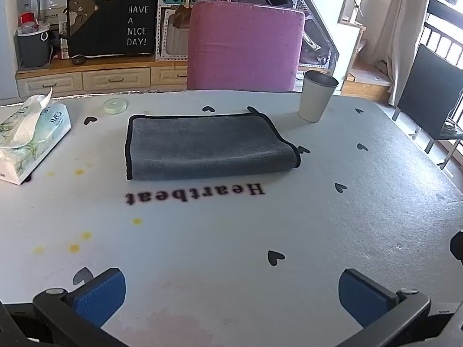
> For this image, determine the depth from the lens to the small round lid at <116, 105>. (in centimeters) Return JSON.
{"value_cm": 63.2}
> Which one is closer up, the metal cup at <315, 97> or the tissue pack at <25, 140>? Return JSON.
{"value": "tissue pack"}
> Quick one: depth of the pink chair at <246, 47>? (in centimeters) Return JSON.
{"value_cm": 188.4}
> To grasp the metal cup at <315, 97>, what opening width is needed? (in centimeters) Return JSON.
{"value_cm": 6.5}
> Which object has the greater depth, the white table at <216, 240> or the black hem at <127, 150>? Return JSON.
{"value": "black hem"}
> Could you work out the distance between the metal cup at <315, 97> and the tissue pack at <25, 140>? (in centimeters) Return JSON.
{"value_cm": 58.3}
